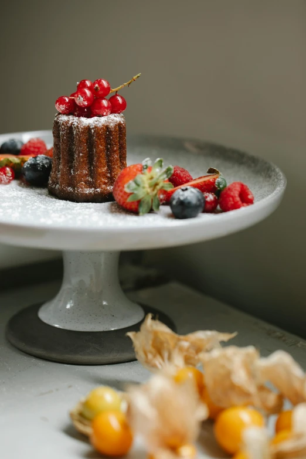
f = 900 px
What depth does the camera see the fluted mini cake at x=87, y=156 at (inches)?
20.8 in.
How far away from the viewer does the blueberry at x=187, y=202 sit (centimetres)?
47.6 cm.
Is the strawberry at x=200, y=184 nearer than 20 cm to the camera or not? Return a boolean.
False
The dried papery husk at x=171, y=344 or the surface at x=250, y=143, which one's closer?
The dried papery husk at x=171, y=344.
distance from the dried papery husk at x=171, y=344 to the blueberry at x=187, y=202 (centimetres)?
7.6 cm.
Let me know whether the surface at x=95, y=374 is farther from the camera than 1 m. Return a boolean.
False
